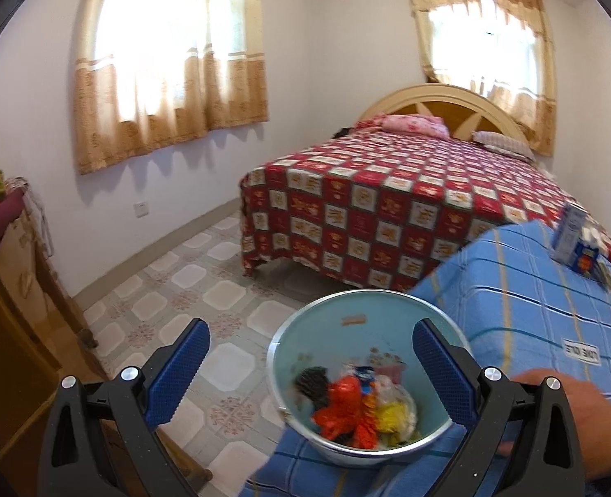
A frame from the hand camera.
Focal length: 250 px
Q1. Depth estimate for the surface at (244, 365), please. I need it in cm. Digits only.
A1. 85.5

Q2. Let me know the depth of the surface at (363, 124). I need it in cm. Digits only.
A2. 207.0

Q3. How far off is the surface at (469, 270) from whoever took this picture in cm? Digits only.
A3. 34.0

Q4. What's the depth of the surface at (499, 399) in this frame in cm? Digits only.
A4. 4.8

Q5. Tell me: the surface at (256, 295) or the surface at (281, 454), which is nearer the camera?
A5. surface at (281, 454)

Q6. I'd like the distance from the camera to the surface at (143, 152). I need it in cm. Digits only.
A6. 112.1

